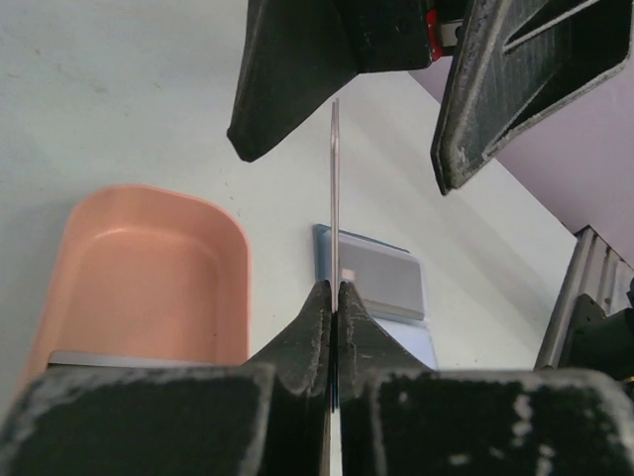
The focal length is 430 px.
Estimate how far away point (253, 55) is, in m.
0.15
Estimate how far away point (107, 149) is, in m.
0.31
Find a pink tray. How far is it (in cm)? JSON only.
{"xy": [151, 283], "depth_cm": 26.8}
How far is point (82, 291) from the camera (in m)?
0.24
